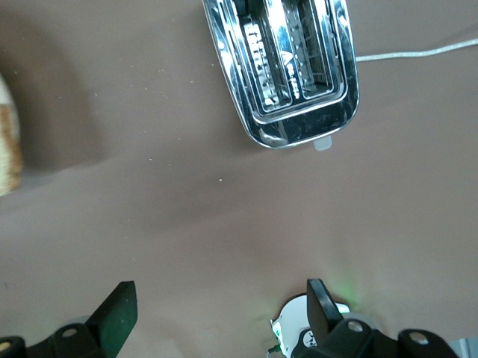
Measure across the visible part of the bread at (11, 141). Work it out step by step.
Real size: about 15.2 cm
Endpoints: (11, 107), (11, 191)
Size in pixels = 191 - 107 = 84 px
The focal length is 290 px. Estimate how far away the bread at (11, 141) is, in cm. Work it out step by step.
Depth = focal length * real size / size in pixels = 290 * 15.2 / 84 = 52.5 cm
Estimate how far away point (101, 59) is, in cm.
51.0
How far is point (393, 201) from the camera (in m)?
0.588
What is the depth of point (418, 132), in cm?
53.8
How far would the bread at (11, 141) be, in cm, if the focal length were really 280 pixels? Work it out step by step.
Depth = focal length * real size / size in pixels = 280 * 15.2 / 84 = 50.7 cm
